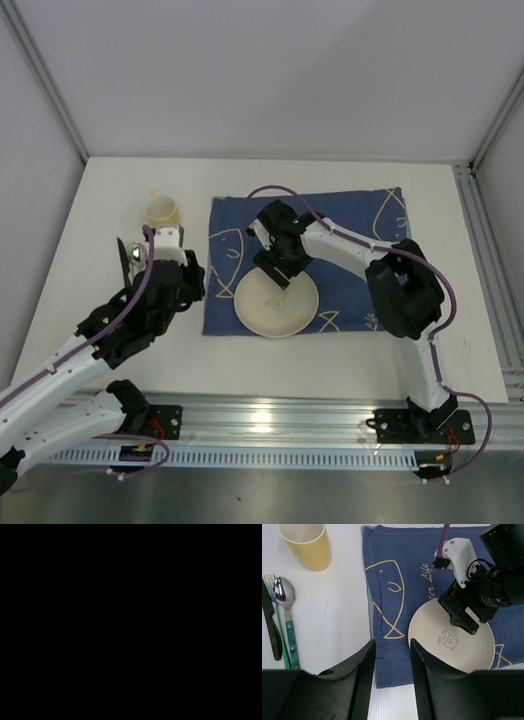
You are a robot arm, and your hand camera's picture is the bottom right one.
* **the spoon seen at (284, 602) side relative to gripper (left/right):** left
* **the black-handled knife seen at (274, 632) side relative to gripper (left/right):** left
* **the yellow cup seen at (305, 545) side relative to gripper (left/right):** left
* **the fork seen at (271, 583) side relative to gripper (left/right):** left
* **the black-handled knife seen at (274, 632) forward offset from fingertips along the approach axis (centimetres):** 10.6
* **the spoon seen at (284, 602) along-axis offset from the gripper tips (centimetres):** 16.2
